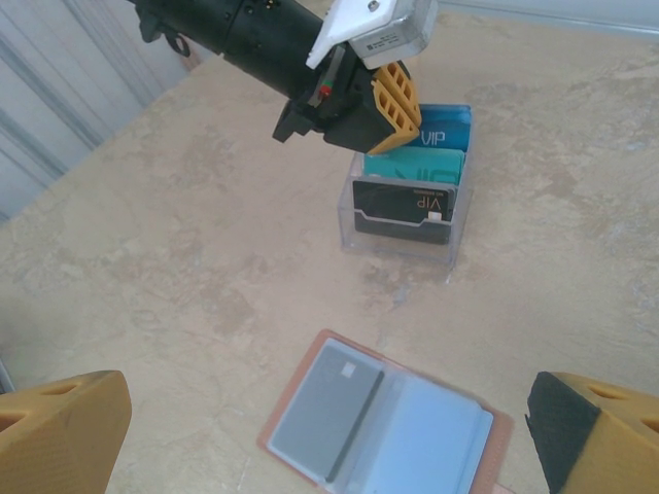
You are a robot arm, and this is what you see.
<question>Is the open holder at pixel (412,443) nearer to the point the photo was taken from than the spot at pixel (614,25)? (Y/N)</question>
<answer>Y</answer>
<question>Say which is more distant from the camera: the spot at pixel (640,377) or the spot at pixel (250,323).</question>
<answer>the spot at pixel (250,323)</answer>
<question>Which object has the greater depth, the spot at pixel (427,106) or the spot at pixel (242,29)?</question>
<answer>the spot at pixel (427,106)</answer>
